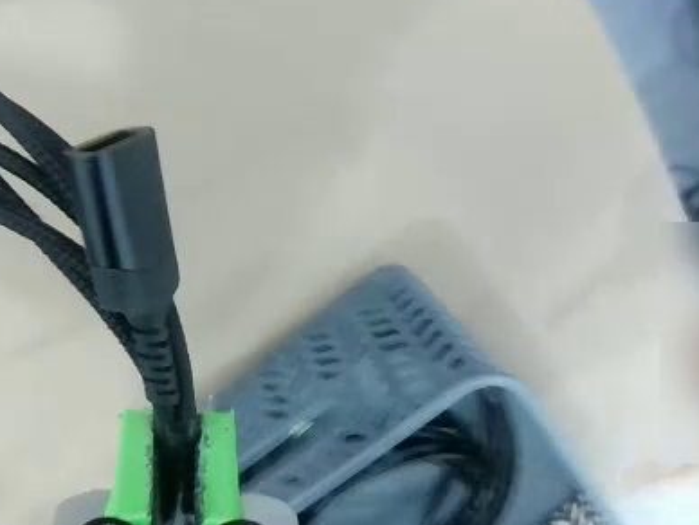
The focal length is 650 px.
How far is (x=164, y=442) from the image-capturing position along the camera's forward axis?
0.124 m

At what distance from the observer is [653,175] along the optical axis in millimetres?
380

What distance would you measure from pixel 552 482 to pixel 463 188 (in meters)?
0.257

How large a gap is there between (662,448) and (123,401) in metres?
0.427

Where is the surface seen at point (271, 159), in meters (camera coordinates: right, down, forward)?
(-0.038, -0.051, 0.320)

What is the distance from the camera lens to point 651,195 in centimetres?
38.5

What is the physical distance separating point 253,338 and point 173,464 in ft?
0.767

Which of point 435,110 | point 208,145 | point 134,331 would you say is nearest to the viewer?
point 134,331

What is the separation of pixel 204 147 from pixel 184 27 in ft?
0.192

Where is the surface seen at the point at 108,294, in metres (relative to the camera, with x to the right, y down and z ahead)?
(-0.039, 0.005, 0.101)

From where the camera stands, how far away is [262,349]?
36.4 centimetres

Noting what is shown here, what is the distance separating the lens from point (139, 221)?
9.7 centimetres

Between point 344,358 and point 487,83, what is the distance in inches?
6.23

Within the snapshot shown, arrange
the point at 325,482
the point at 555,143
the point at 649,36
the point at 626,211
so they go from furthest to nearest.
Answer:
1. the point at 649,36
2. the point at 626,211
3. the point at 555,143
4. the point at 325,482

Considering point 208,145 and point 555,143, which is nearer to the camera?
point 208,145

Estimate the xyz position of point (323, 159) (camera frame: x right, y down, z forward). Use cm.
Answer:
(-1.3, -5.1, 32.7)

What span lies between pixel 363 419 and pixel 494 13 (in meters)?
0.209

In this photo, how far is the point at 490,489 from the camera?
40.3 cm

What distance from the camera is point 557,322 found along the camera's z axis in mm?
408

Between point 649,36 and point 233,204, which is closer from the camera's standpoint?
point 233,204

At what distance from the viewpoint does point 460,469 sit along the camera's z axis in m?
0.422

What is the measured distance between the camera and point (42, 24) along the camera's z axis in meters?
0.264

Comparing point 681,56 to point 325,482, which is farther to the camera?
point 681,56
